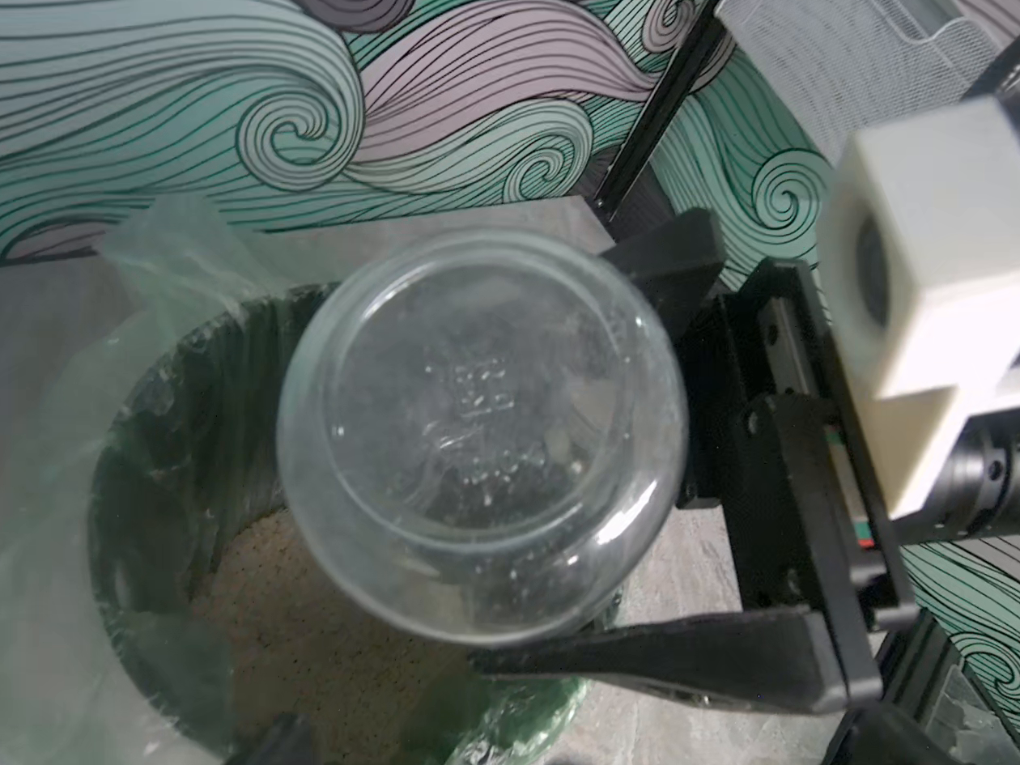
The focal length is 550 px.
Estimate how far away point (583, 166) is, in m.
0.786
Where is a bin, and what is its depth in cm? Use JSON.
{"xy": [115, 469], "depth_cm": 17.8}
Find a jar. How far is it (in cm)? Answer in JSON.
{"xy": [483, 435], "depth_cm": 10.5}
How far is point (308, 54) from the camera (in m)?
0.454
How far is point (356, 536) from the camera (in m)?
0.101
